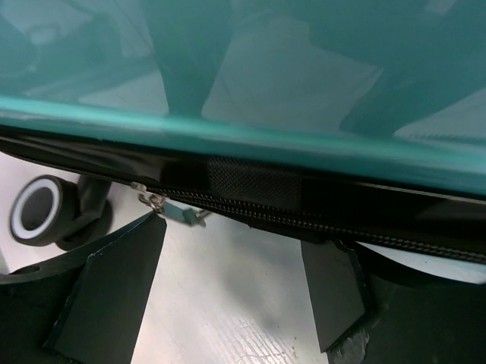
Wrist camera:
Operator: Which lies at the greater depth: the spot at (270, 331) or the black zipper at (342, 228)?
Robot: the spot at (270, 331)
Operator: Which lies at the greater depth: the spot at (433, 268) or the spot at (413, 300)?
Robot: the spot at (433, 268)
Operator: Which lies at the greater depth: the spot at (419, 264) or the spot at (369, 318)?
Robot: the spot at (419, 264)
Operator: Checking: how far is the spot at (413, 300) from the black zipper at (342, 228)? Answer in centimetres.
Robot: about 4.8 centimetres
